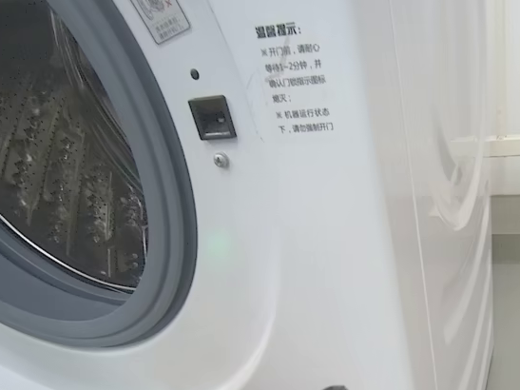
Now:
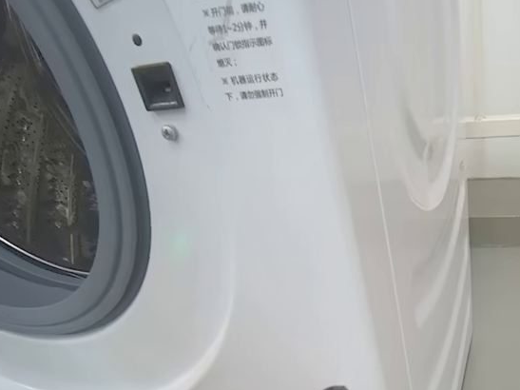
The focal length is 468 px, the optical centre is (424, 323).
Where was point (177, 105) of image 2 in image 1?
[229, 134]
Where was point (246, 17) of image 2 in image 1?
[302, 57]
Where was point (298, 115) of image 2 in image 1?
[347, 146]
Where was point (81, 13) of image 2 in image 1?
[142, 48]
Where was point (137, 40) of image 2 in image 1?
[195, 74]
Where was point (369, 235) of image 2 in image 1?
[406, 257]
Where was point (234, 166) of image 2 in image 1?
[282, 192]
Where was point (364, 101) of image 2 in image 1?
[405, 131]
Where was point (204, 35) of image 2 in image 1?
[262, 73]
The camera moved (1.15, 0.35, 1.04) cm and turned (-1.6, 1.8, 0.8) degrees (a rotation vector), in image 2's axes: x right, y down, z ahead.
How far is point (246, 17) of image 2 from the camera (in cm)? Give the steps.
Match in image 1: (302, 57)
Lens distortion: too large to triangulate
Depth by eye: about 19.2 cm
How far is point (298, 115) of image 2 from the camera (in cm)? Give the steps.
Match in image 1: (347, 146)
Lens distortion: small
Corrected for the turn = (347, 146) rotated by (1.6, -1.8, -0.8) degrees = (328, 131)
Shift in x = 328 - 298 = 30 px
Pixels from centre = 328 - 424 = -96 px
Depth = (focal length * move right - pixels from centre * move ahead) / shift = (468 * 1.15 - (-96) * 1.04) / 30 = (538.2 - (-99.84)) / 30 = 638.04 / 30 = 21.3 cm
